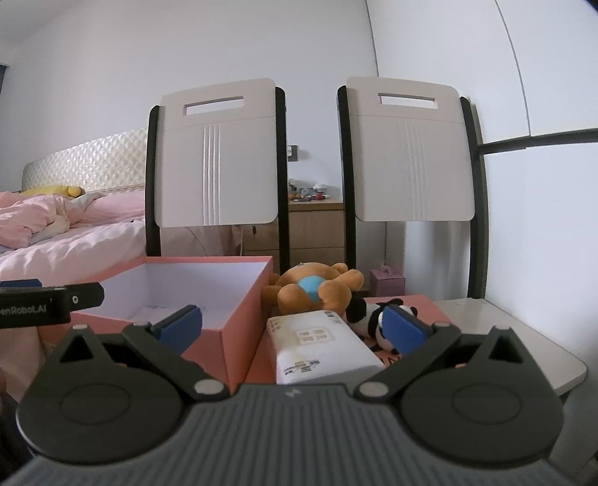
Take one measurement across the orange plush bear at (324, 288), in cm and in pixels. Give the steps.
Actual size ≈ 14.1 cm
Edge pixels: (264, 288), (359, 289)
Size in pixels = √((359 − 264)² + (289 − 288)²) = 95 px
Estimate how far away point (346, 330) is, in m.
0.275
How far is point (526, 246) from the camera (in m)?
0.400
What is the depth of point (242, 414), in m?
0.047
